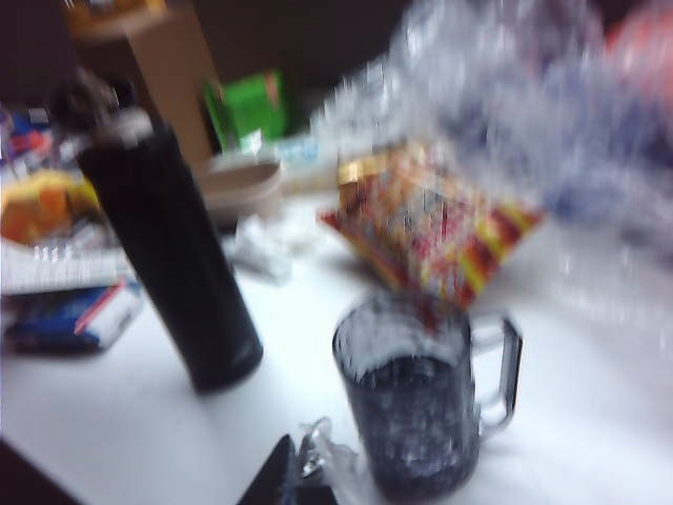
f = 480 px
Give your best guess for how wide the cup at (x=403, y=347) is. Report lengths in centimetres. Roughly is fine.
10 centimetres or so.

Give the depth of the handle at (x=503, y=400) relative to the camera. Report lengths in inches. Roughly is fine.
Its depth is about 12 inches.

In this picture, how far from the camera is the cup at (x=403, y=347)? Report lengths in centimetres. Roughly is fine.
Roughly 31 centimetres.

